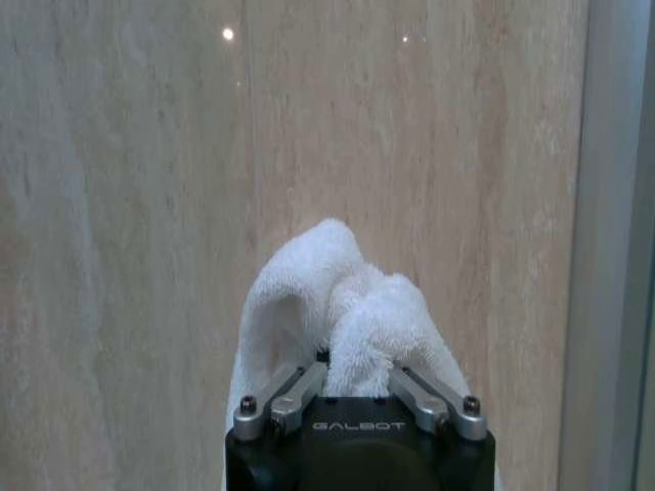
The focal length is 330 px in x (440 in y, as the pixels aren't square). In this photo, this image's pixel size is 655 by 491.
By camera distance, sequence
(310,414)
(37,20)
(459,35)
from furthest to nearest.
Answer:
(459,35), (37,20), (310,414)

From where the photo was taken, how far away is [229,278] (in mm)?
221

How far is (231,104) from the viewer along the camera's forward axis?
0.21 metres

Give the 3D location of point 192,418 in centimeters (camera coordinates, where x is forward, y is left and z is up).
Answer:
(22.8, 9.5, -8.9)

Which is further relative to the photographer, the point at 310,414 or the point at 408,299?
the point at 408,299

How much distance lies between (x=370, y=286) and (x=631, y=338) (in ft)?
0.68

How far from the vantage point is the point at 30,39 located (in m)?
0.18

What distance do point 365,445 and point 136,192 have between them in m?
0.17

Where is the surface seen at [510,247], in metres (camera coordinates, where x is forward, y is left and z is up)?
(0.257, -0.140, 0.000)

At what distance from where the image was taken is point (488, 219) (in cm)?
25.1

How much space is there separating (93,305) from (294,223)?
0.434 ft

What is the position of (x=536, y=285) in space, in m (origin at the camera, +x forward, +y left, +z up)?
(0.266, -0.167, -0.024)

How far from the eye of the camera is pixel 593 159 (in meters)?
0.25

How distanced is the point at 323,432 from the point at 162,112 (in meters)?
0.17

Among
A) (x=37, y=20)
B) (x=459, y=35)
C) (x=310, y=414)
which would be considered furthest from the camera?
(x=459, y=35)

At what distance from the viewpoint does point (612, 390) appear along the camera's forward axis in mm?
248

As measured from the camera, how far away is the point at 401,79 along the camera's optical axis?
0.23 m

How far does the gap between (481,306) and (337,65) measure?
0.17 metres

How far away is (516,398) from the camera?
0.907ft

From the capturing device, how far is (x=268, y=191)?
218 mm

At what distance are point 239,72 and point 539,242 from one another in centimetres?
24.3

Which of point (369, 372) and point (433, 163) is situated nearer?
point (369, 372)

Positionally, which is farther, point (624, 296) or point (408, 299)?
point (624, 296)
